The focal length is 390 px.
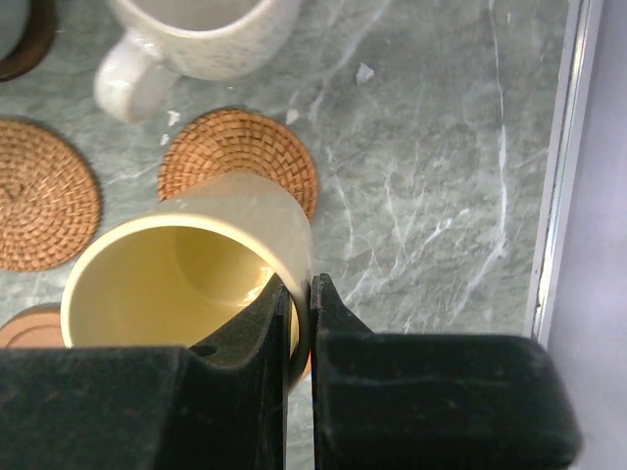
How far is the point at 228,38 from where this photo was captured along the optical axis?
0.532ft

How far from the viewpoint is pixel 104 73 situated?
164 millimetres

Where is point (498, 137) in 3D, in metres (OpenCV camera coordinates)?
(0.131, -0.070, 0.284)

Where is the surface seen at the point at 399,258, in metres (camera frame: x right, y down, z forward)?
(0.061, 0.020, 0.298)

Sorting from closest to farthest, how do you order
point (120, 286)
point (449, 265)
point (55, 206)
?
point (120, 286) < point (55, 206) < point (449, 265)

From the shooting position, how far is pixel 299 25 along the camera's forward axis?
0.808 feet

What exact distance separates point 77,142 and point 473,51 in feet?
0.894

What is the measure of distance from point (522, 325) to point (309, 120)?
25.0 cm

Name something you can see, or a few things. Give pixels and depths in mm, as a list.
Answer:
- woven coaster (240, 162): 259 mm
- yellow cup (186, 274): 193 mm

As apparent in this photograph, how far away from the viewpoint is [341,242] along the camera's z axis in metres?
0.288

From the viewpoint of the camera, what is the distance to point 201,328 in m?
0.187

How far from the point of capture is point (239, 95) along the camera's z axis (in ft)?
0.828

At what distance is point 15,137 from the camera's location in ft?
0.779

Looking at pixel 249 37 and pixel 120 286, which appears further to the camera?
pixel 249 37

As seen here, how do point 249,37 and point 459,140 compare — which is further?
point 459,140

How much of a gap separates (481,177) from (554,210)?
0.255ft

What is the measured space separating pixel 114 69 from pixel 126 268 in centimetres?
8.8

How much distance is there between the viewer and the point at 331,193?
0.911ft
